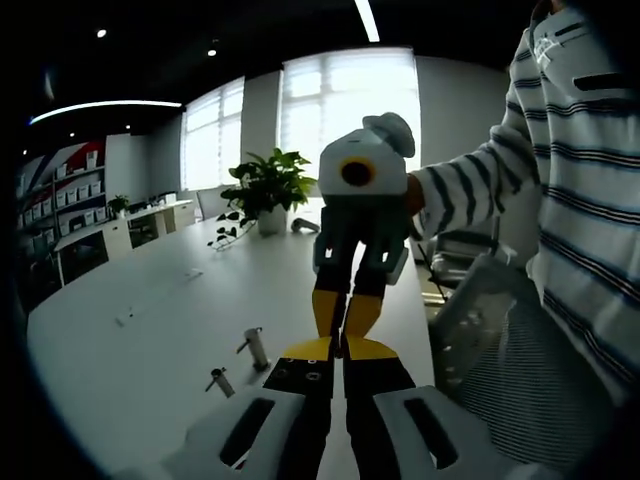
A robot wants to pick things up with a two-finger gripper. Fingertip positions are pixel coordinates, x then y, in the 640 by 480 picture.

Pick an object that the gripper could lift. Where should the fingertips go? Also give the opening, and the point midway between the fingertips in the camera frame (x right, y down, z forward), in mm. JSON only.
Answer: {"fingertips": [[236, 347], [276, 353]], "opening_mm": 58, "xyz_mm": [-103, 141, 239]}

